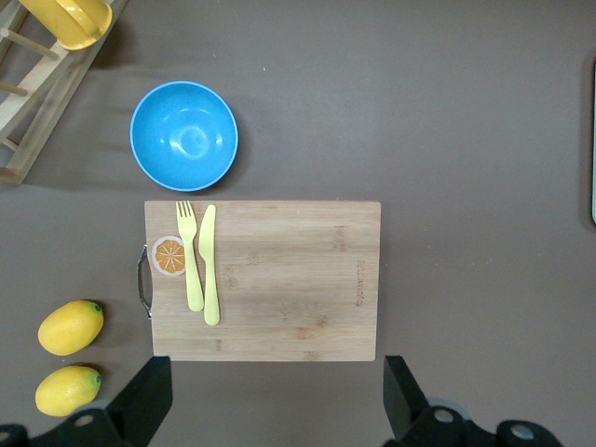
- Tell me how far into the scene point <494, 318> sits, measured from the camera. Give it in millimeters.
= 538
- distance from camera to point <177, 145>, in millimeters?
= 484
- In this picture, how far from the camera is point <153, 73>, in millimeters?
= 484
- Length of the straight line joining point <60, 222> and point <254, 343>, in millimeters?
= 326
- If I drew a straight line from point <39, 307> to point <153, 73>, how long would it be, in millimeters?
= 377
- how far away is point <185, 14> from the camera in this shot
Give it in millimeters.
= 475
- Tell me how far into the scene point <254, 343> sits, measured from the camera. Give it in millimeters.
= 528
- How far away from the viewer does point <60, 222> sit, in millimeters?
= 509
